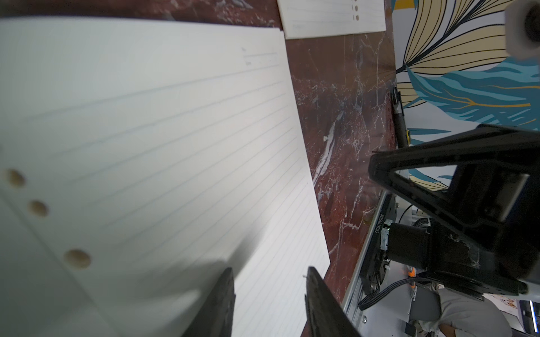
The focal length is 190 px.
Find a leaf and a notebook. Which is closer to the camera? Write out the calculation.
Leaf: pixel (477, 48), depth ≈ 37.3 cm
Notebook: pixel (156, 185), depth ≈ 8.2 cm
Comparison: 8.2 < 37.3
Answer: notebook
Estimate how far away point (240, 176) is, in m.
0.108
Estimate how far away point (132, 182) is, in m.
0.076
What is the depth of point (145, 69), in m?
0.077
